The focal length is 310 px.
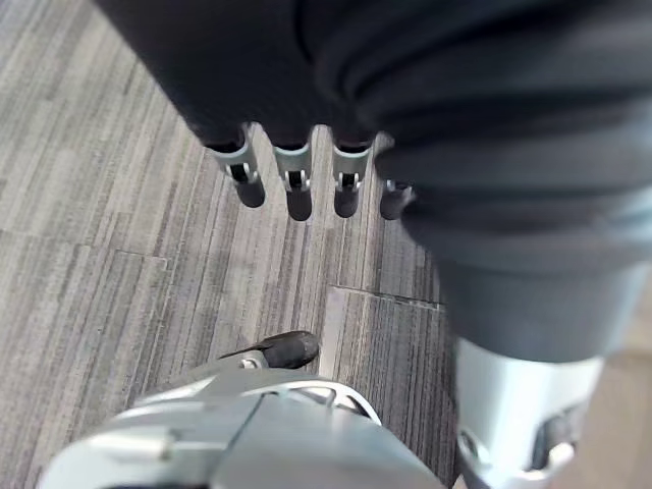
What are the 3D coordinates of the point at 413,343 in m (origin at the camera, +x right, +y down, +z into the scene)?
(0.151, 0.170, 0.580)

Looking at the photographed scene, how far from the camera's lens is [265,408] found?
167mm

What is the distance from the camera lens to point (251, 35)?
0.050 meters

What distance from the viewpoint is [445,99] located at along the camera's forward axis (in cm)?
4.2

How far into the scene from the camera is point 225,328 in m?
0.530

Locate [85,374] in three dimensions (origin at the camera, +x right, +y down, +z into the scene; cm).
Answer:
(-39.3, 19.0, 48.5)

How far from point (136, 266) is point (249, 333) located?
0.226 meters

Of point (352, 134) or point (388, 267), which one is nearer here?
point (352, 134)

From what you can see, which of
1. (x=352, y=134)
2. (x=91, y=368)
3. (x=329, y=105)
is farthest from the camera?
(x=91, y=368)

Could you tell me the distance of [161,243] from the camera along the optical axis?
54.2 centimetres

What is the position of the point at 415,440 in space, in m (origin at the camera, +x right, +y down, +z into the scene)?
(0.145, 0.330, 0.544)

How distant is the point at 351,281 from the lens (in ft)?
1.907

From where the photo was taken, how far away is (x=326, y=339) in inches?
21.73

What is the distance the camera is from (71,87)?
57.5cm

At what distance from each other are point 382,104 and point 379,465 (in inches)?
5.66

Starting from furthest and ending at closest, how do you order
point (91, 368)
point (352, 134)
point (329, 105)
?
1. point (91, 368)
2. point (352, 134)
3. point (329, 105)

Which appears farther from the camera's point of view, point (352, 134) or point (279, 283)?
point (279, 283)

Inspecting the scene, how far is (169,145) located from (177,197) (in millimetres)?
106

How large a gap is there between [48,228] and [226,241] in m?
0.292

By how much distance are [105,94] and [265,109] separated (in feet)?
2.335

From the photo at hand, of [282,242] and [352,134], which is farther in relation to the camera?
[282,242]

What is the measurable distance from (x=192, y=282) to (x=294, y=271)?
0.179 m

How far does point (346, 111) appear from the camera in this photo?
70 millimetres
